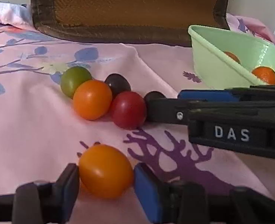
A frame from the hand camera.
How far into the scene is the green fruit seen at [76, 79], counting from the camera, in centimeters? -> The green fruit seen at [76, 79] sits 22.8 cm from the camera.
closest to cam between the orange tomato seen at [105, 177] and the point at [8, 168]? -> Of the two, the orange tomato seen at [105, 177] and the point at [8, 168], the one nearest the camera is the orange tomato seen at [105, 177].
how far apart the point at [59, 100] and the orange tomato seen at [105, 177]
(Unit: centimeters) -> The point at [59, 100] and the orange tomato seen at [105, 177] sit about 11.5 cm from each other.
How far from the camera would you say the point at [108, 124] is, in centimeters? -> From where the picture was taken, the point at [108, 124] is about 22.4 cm away.
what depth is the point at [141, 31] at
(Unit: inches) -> In camera coordinates, the point at [141, 31] has a depth of 16.7 in.
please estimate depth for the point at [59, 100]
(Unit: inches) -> The estimated depth of the point at [59, 100] from the camera is 9.2 in.
